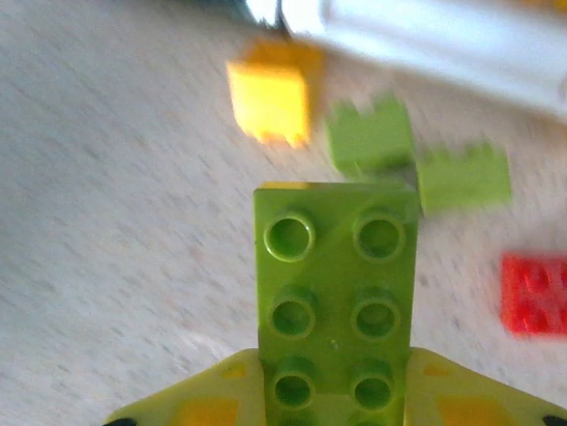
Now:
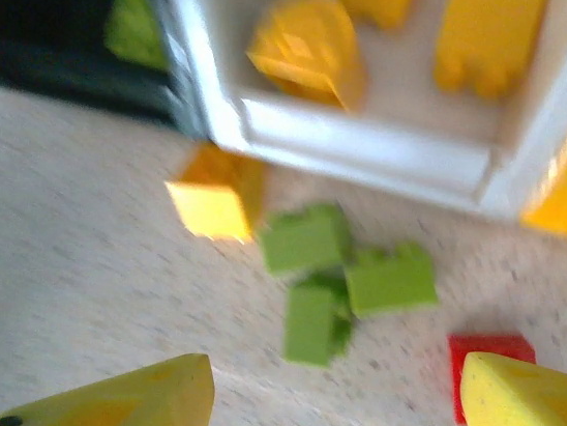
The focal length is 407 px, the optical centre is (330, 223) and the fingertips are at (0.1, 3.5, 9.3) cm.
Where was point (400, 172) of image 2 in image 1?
[485, 60]
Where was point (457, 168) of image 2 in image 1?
[548, 55]
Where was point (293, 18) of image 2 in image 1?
out of view
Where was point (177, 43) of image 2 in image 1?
out of view
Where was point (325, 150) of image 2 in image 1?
[406, 34]
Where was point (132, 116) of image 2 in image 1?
out of view
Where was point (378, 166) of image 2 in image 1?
[460, 53]
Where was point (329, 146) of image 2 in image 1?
[411, 29]
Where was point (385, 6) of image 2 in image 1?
out of view
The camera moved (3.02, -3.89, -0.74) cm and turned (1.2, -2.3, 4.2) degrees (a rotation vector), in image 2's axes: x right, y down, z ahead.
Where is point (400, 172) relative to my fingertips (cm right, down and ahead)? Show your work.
In image 1: (485, 60)
Lens distortion: small
Without the rotation = (485, 60) rotated by (-1.2, 2.3, -4.2) degrees = (490, 56)
Disparity in y = 56 − 172 = -116 px
Pixels from centre = 56 − 223 = -167 px
Depth = (focal length × move down − pixels from centre × move ahead) ÷ disparity = (407 × (-3.89) − (-167) × (-0.74)) ÷ (-116) = (-1583.23 − 123.58) ÷ (-116) = -1706.81 ÷ (-116) = 14.7 cm
Right of the camera = (x − centre x) × depth ÷ focal length = (400 − 330) × 14.7 ÷ 407 = 2.5 cm
Down from the camera = (y − centre y) × depth ÷ focal length = (172 − 223) × 14.7 ÷ 407 = -1.8 cm
From the fingertips = (right, down, depth) − fingertips = (2.5, -1.8, 14.7) − (0.1, 3.5, 9.3) = (2.4, -5.3, 5.4) cm
Between the fingers? no
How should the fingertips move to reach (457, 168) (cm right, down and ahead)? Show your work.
In image 1: (548, 55)
Lens distortion: small
Without the rotation = (548, 55) rotated by (-1.2, 2.3, -4.2) degrees = (555, 45)
Disparity in y = 45 − 168 = -123 px
Pixels from centre = 45 − 223 = -178 px
Depth = (focal length × move down − pixels from centre × move ahead) ÷ disparity = (407 × (-3.89) − (-178) × (-0.74)) ÷ (-123) = (-1583.23 − 131.72) ÷ (-123) = -1714.95 ÷ (-123) = 13.9 cm
Right of the camera = (x − centre x) × depth ÷ focal length = (457 − 330) × 13.9 ÷ 407 = 4.3 cm
Down from the camera = (y − centre y) × depth ÷ focal length = (168 − 223) × 13.9 ÷ 407 = -1.9 cm
From the fingertips = (right, down, depth) − fingertips = (4.3, -1.9, 13.9) − (0.1, 3.5, 9.3) = (4.2, -5.4, 4.6) cm
Between the fingers? no
